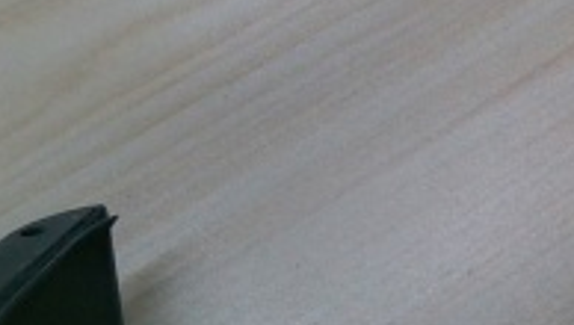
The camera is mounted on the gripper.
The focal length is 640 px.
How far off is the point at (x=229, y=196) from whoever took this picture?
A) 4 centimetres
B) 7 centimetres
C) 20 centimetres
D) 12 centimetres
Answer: D
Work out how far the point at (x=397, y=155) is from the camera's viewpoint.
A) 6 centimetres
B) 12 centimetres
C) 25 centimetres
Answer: B
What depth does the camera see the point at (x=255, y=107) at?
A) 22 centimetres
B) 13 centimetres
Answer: B
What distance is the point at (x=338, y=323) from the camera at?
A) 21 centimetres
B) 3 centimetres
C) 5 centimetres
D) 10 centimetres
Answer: D
